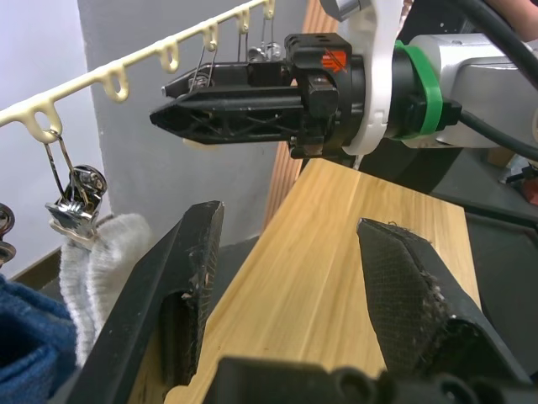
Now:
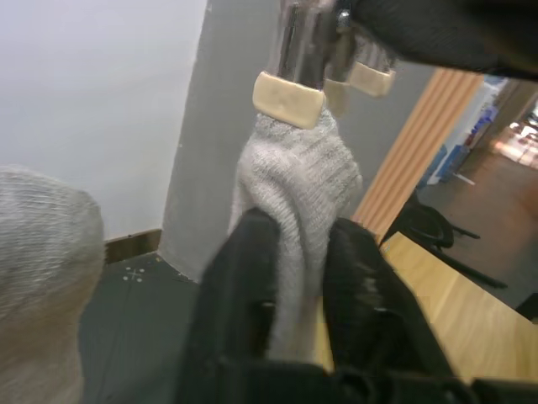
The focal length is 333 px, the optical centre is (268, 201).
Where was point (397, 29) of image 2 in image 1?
moved
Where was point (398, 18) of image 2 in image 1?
moved
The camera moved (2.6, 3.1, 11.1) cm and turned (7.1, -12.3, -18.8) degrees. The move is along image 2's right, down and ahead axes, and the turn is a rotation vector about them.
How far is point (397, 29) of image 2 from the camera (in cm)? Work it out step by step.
Same point in image 1: it moved, so can't triangulate
Depth by eye ≈ 7.6 cm
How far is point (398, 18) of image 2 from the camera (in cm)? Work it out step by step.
Same point in image 1: it moved, so can't triangulate
Depth by eye ≈ 7.5 cm
